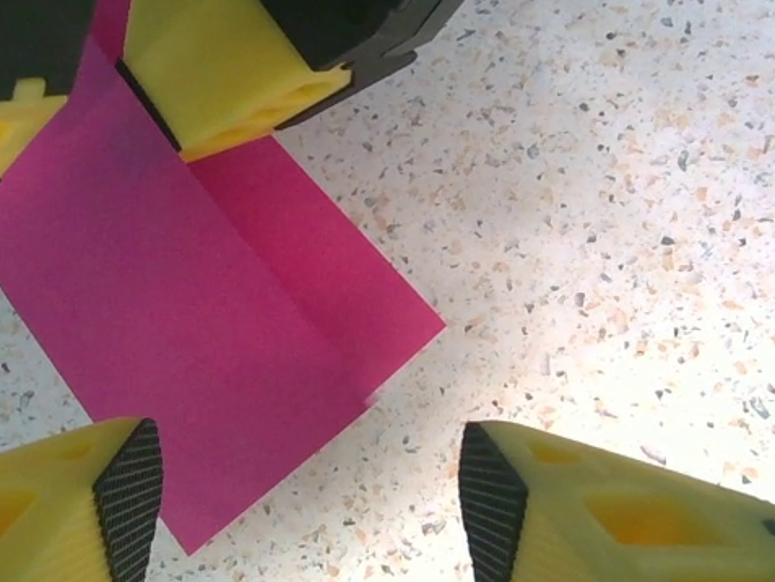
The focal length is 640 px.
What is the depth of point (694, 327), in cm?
15.5
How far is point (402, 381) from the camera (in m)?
0.168
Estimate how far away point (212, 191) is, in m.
0.188
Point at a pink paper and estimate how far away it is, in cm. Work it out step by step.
Location: (161, 317)
Opposite edges: (55, 366), (232, 225)
Span in the image = √((232 − 55)² + (366 − 225)²) = 226 px
Physical span ≈ 6.8 cm
Distance = focal length × physical span ÷ span in the image = 640 × 6.8 ÷ 226 = 19.3 cm
